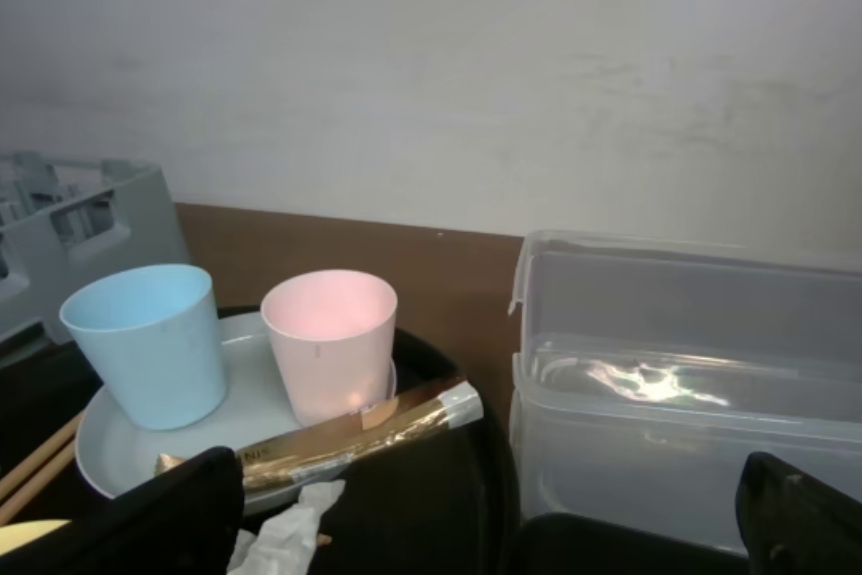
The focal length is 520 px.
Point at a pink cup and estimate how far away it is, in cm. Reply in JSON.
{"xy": [329, 309], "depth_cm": 33.3}
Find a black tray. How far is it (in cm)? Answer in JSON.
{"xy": [422, 518], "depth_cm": 27.7}
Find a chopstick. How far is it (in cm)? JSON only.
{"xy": [50, 448], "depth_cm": 30.6}
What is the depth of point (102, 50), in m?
0.604
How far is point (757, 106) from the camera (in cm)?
52.2
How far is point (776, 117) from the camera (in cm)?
52.4
